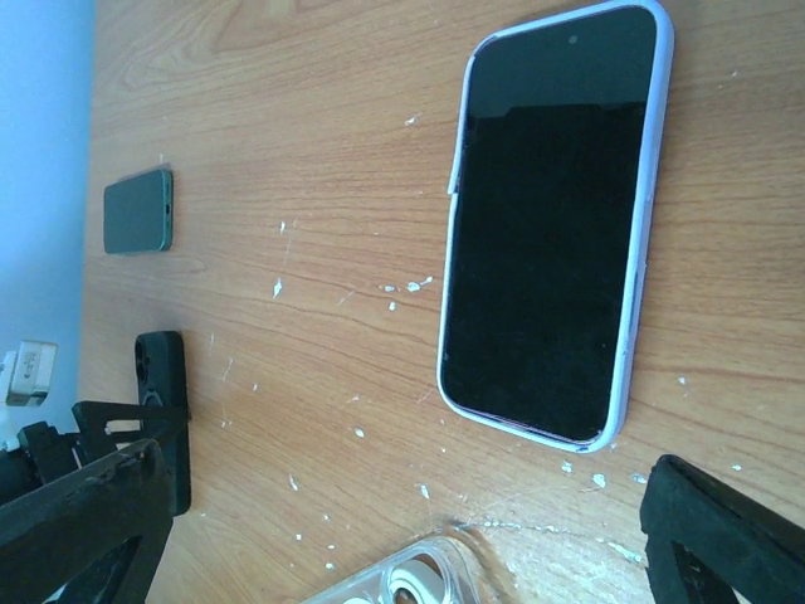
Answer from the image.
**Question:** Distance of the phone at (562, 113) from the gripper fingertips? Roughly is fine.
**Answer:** ~14 cm.

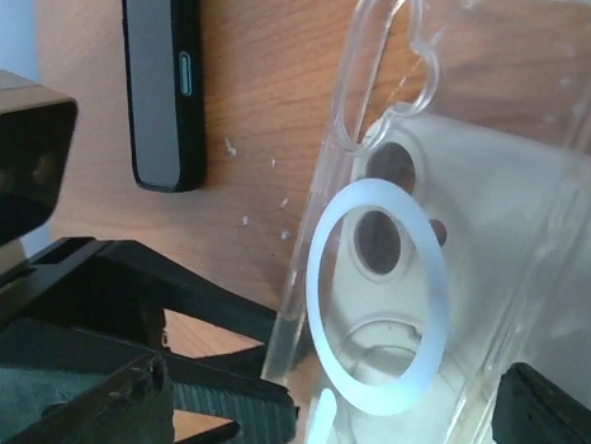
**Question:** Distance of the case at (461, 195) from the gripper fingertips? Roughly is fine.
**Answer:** ~5 cm.

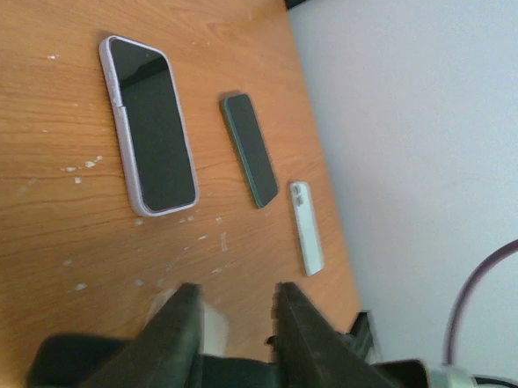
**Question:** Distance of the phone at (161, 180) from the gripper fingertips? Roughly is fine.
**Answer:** ~21 cm.

